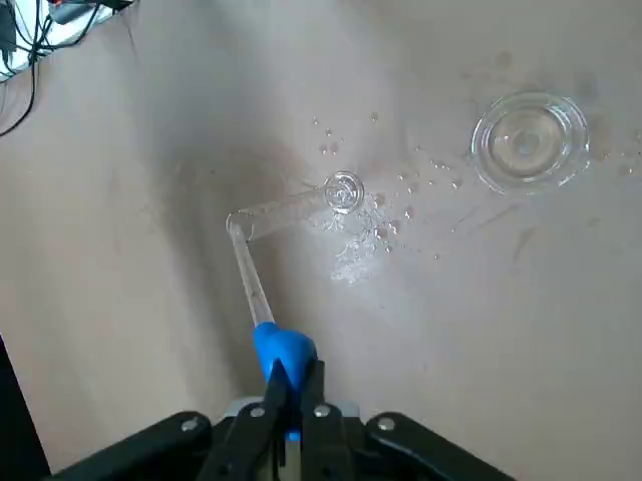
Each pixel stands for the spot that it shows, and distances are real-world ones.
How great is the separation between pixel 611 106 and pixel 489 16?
161mm

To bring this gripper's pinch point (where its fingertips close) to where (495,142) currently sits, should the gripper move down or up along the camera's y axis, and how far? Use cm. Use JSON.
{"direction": "up", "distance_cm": 17.1}

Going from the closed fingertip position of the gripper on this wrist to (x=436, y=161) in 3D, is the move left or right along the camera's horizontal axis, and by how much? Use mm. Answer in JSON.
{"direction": "right", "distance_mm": 153}

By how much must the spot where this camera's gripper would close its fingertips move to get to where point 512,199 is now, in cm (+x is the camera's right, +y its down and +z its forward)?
(23.5, -10.5, 30.6)

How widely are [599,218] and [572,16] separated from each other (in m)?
0.214

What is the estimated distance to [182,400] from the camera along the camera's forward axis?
844mm

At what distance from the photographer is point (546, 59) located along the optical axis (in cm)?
41.3

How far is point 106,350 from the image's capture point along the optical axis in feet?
3.047

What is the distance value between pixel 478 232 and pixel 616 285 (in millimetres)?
157

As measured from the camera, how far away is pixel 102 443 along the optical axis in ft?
3.448

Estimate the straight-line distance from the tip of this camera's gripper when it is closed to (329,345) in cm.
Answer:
49.1

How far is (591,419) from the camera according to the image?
0.483 metres

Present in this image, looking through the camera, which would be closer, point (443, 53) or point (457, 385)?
point (443, 53)

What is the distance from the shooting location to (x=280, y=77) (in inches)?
21.86

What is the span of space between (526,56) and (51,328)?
1.194 meters

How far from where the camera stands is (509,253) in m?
0.478

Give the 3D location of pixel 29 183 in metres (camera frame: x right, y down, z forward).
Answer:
(-0.684, -0.137, 0.900)

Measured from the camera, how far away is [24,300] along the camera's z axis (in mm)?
1047

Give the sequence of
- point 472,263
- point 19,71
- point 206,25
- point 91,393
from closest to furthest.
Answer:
point 472,263
point 206,25
point 19,71
point 91,393

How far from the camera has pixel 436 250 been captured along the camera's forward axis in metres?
0.517

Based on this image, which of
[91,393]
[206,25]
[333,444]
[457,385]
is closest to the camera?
[333,444]

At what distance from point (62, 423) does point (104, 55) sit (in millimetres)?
1033

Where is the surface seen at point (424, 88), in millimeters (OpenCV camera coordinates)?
(126, -188, 474)

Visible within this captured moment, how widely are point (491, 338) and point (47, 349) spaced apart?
1.133m

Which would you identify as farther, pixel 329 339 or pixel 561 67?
pixel 329 339

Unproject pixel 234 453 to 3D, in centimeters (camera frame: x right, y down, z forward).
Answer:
(-1.9, 4.7, 8.5)

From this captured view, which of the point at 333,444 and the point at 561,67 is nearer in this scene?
the point at 333,444
